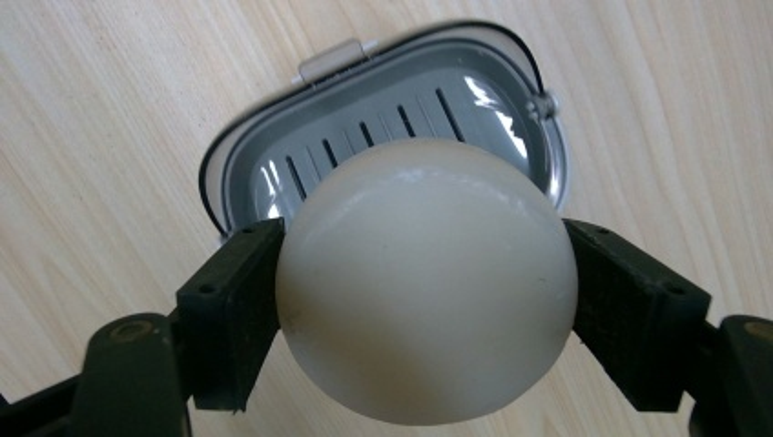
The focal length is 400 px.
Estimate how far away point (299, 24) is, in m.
0.174
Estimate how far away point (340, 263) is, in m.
0.078
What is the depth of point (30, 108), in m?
0.179
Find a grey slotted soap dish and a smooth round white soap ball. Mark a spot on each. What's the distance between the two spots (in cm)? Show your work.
Grey slotted soap dish: at (449, 84), depth ~ 17.6 cm
Smooth round white soap ball: at (427, 270), depth ~ 7.6 cm
Gap in the image plane ~ 7.2 cm
Depth gap = 17.6 - 7.6 = 10.0 cm
Distance = sqrt(gap in the image plane**2 + depth gap**2) = sqrt(7.2**2 + 10.0**2) = 12.3 cm
